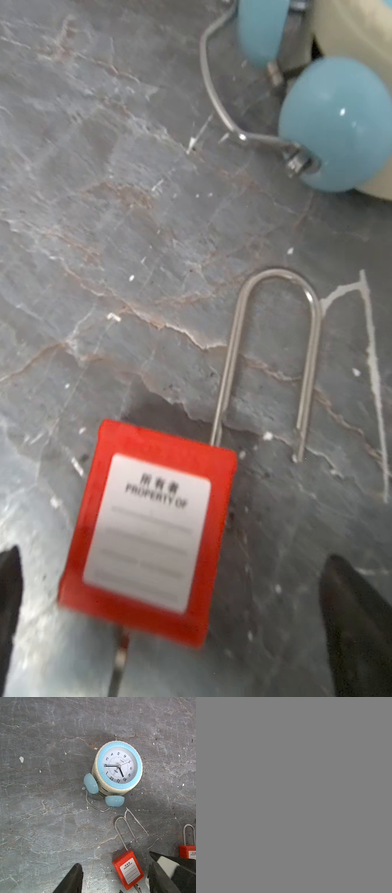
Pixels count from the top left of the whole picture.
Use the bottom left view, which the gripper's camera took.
How far to the left or right of where the gripper is pointing is the red padlock at [128, 872]? 2.3 cm right
How far forward must the end effector still travel before its fingertips come level with the red padlock at [128, 872]? around 8.7 cm
